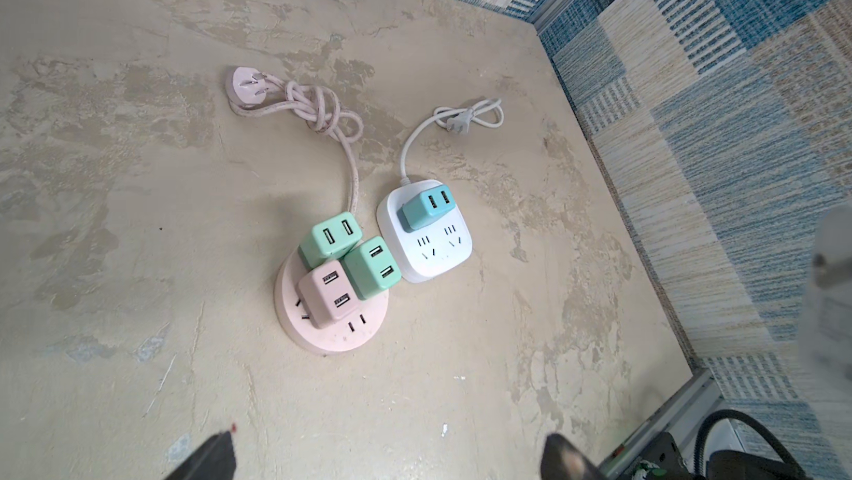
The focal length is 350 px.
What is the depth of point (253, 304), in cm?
29.9
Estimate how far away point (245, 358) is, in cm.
28.2
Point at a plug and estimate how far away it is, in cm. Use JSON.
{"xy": [368, 262], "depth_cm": 28.1}
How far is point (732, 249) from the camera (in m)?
0.569
